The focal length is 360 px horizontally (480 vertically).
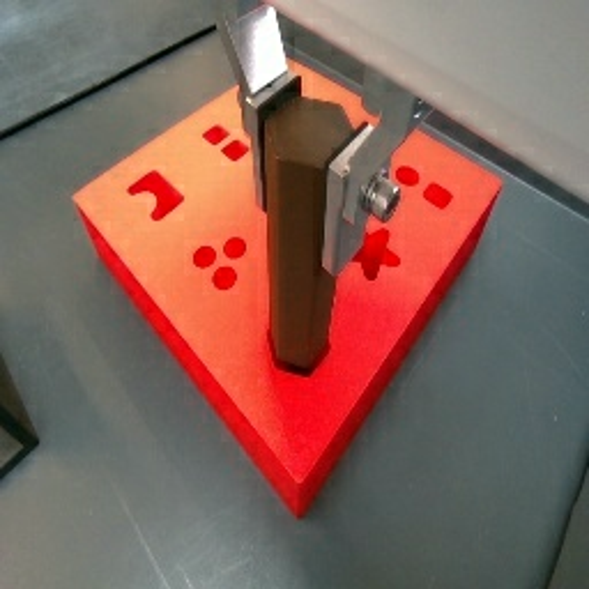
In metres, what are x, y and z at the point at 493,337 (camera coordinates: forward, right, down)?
(0.261, 0.151, 0.024)

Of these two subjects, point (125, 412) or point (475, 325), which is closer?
point (125, 412)

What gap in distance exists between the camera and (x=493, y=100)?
0.207 ft

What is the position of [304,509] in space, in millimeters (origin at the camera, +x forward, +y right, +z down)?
(200, 9, 90)

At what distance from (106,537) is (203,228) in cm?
15.0

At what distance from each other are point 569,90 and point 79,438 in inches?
10.36

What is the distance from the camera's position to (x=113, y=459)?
0.722ft

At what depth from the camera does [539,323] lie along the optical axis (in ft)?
0.87

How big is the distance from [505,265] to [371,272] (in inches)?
5.65

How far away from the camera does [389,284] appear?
0.22m

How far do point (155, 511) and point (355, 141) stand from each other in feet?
0.61

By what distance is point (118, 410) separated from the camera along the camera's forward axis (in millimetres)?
235

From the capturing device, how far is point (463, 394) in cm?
23.9

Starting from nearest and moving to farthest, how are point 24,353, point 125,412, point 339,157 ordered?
point 339,157 < point 125,412 < point 24,353

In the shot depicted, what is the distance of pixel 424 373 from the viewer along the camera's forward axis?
0.25 metres

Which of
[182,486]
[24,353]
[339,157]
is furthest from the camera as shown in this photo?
[24,353]

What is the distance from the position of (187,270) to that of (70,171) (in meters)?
0.22

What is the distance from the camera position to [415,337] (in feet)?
0.81

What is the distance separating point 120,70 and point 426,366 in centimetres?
43.9

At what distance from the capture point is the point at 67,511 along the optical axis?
206mm

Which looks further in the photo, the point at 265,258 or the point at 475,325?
the point at 475,325

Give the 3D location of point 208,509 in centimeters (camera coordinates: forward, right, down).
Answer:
(20.6, -4.6, 9.3)

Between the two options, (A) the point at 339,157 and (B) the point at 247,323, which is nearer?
(A) the point at 339,157
